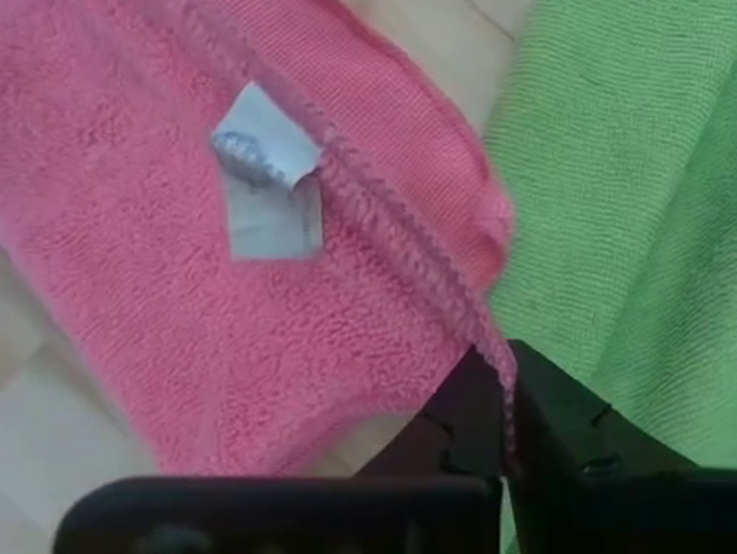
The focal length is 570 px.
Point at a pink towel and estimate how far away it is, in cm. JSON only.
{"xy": [73, 56], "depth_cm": 17.9}
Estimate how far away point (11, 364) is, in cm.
18.7
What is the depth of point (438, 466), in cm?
6.0
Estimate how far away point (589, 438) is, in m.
0.07
